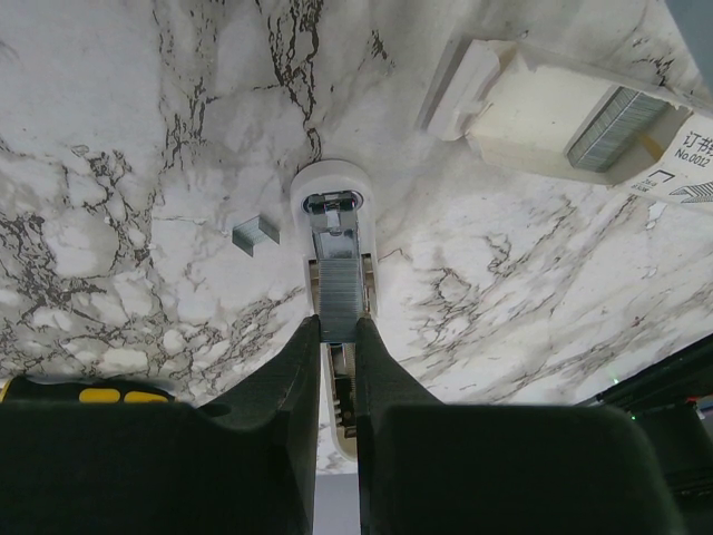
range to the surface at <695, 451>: 0.352m.
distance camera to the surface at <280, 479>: 0.069m.
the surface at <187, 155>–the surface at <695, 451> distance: 0.433m.
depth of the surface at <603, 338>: 0.276m.
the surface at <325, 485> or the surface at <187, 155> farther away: The surface at <325, 485>.
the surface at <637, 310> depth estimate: 0.250m.
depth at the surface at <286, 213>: 0.154m.
